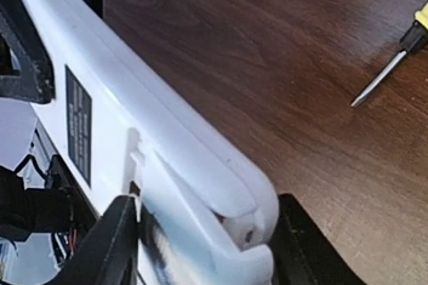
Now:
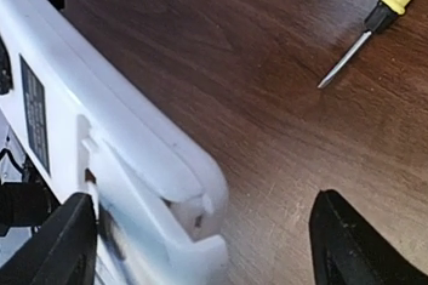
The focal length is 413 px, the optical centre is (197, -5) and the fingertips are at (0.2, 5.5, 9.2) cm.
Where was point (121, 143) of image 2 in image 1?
[174, 157]
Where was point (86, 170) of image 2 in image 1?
[131, 182]
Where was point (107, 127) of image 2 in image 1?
[159, 141]
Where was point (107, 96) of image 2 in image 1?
[159, 110]
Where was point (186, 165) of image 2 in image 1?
[240, 181]
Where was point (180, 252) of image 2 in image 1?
[228, 262]
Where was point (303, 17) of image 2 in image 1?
[338, 35]
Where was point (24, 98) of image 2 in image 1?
[67, 109]
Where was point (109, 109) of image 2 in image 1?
[162, 124]
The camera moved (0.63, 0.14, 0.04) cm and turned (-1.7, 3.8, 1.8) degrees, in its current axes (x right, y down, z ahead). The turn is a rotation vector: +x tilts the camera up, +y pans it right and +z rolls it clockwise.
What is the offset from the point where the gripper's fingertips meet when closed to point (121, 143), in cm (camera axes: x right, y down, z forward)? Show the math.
Match in image 1: (174, 157)
Lens distortion: too large to triangulate
Estimated depth ≈ 7.6 cm
Right of the camera ≈ -1.5 cm
Down from the camera ≈ 2.9 cm
From the fingertips = (right, down, depth) − fingertips = (-1.5, 2.9, 7.6) − (0.2, 5.5, 9.2) = (-1.7, -2.6, -1.6) cm
Between the fingers? no
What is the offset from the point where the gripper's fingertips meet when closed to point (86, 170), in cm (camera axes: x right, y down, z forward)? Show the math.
Match in image 1: (131, 182)
Lens distortion: too large to triangulate
Estimated depth ≈ 9.0 cm
Right of the camera ≈ -2.6 cm
Down from the camera ≈ 4.2 cm
From the fingertips = (right, down, depth) − fingertips = (-2.6, 4.2, 9.0) − (0.2, 5.5, 9.2) = (-2.8, -1.3, -0.2) cm
Between the fingers? maybe
